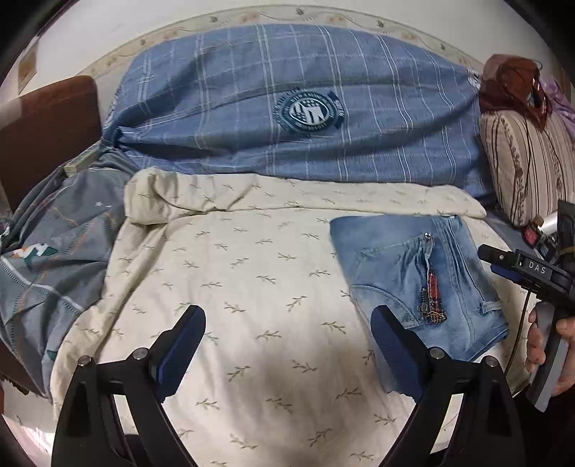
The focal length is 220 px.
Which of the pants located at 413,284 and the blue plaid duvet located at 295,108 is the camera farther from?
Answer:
Between the blue plaid duvet located at 295,108 and the pants located at 413,284, the one that lies farther from the camera is the blue plaid duvet.
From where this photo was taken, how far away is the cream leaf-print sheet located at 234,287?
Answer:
The cream leaf-print sheet located at 234,287 has a depth from the camera of 27.1 centimetres.
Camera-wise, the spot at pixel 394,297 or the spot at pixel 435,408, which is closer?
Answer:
From the camera's viewpoint, the closer of the spot at pixel 394,297 and the spot at pixel 435,408 is the spot at pixel 435,408.
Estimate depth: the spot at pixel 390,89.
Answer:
The spot at pixel 390,89 has a depth from the camera of 39.5 centimetres.
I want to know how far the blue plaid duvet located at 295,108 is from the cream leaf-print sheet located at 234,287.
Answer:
The distance from the blue plaid duvet located at 295,108 to the cream leaf-print sheet located at 234,287 is 39.9 centimetres.
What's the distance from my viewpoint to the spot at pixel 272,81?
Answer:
From the lens, the spot at pixel 272,81 is about 39.6 centimetres away.
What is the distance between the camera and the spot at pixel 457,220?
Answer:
From the look of it, the spot at pixel 457,220 is 25.6 centimetres from the camera.
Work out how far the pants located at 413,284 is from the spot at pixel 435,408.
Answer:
The straight-line distance between the pants located at 413,284 and the spot at pixel 435,408 is 17.7 centimetres.
